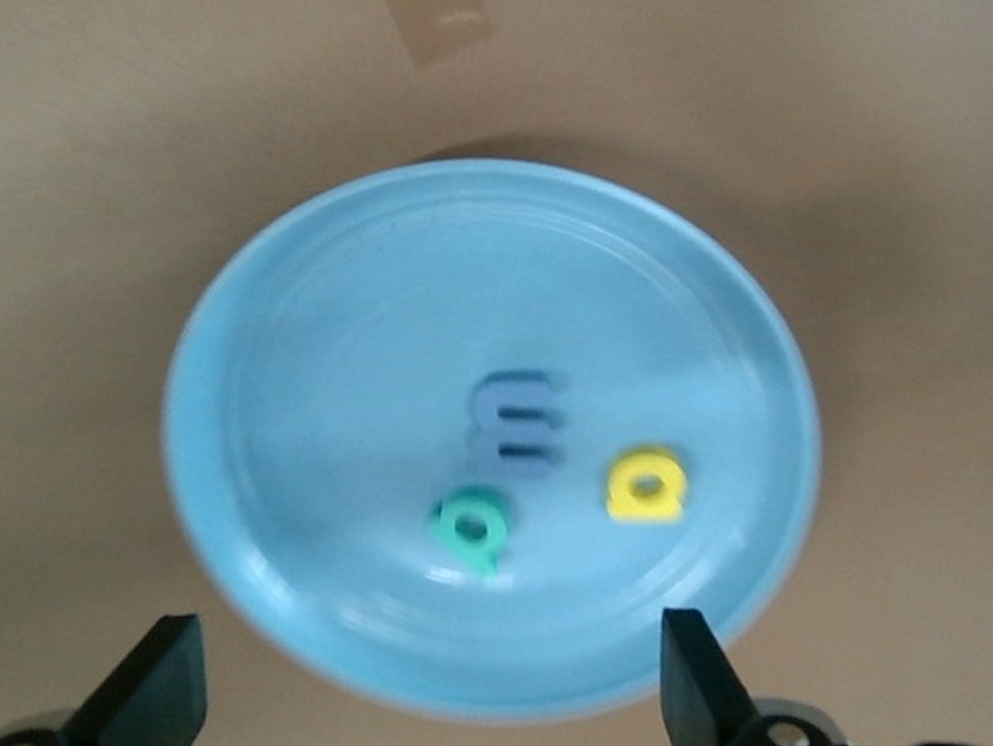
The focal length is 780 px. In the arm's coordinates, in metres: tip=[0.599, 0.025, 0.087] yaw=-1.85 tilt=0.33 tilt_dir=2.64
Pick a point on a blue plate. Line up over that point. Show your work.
Blue plate: pixel (341, 348)
Going straight down, the gripper lands at: (472, 415)
Gap right in the image ~ -0.041 m
Gap up in the image ~ 0.023 m
Image right, in the arm's axes = (cos(yaw), sin(yaw)) = (cos(-1.85), sin(-1.85)) = (-0.276, -0.961)
Image up, in the arm's axes = (-sin(yaw), cos(yaw)) = (0.961, -0.276)
Move = gap right * image right + gap up * image up = -0.041 * (-0.276, -0.961) + 0.023 * (0.961, -0.276) = (0.033, 0.033) m
New position = tip + move = (0.599, 0.025) + (0.033, 0.033) = (0.632, 0.058) m
Distance to move = sqrt(0.033**2 + 0.033**2) = 0.047 m
Lined up before moving (within 0.02 m)? 0.047 >= 0.02, so no
